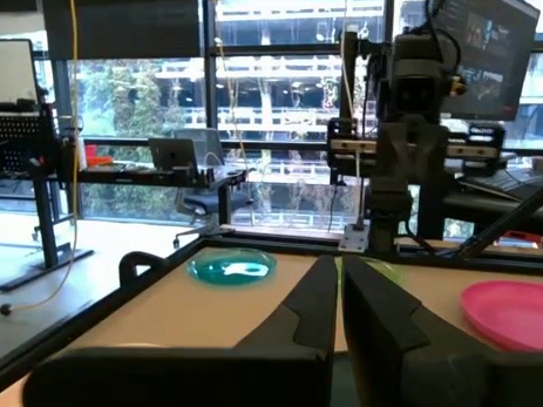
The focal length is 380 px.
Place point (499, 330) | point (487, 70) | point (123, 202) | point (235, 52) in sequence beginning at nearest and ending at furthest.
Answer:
1. point (499, 330)
2. point (487, 70)
3. point (235, 52)
4. point (123, 202)

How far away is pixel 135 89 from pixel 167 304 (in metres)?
3.214

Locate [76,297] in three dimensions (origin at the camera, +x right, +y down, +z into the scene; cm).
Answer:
(-121.2, 58.9, 246.1)

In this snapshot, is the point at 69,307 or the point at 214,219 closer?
the point at 69,307

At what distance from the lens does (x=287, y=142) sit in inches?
127.79

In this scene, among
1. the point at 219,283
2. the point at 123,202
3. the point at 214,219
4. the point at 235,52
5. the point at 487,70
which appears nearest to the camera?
the point at 219,283

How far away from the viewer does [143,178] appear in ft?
7.052

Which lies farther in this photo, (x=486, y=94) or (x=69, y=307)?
(x=69, y=307)

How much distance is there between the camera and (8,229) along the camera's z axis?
12.061 ft

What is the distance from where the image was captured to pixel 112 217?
144.98 inches

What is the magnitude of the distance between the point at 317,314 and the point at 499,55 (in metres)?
1.311

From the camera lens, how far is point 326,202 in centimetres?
329.2

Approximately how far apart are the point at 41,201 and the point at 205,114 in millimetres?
1396

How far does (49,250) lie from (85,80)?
1546mm

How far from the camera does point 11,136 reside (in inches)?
90.43

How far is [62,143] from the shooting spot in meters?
2.282

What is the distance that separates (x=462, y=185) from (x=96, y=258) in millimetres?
2863

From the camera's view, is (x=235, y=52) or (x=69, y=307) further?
(x=235, y=52)

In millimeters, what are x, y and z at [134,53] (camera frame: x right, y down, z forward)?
(-1140, -1256, 3263)

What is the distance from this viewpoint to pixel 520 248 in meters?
0.739

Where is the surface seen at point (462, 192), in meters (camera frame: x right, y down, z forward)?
(0.521, -0.028, 0.995)

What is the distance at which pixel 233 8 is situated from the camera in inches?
121.18

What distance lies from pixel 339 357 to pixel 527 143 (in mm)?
3333
